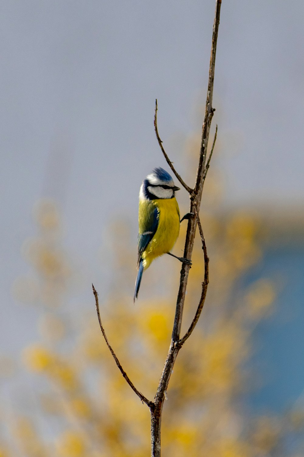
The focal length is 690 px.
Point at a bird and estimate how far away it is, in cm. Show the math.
Position in the image: (157, 221)
Edges: (134, 302), (163, 168)
Apparent span = √((163 - 134)² + (302 - 168)²) = 137 px
Real span ≈ 10.8 cm
Distance from the camera = focal length × real span / apparent span = 690 × 10.8 / 137 = 54.4 cm
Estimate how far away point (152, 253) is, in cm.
54.6
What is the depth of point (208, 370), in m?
0.710
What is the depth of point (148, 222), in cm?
54.3
